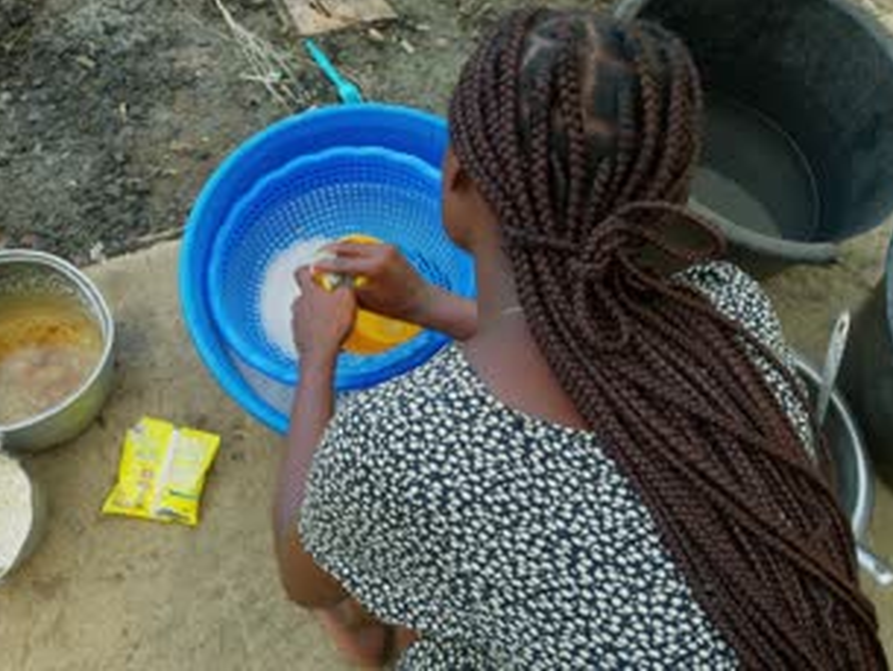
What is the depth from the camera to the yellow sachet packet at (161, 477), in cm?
225.2
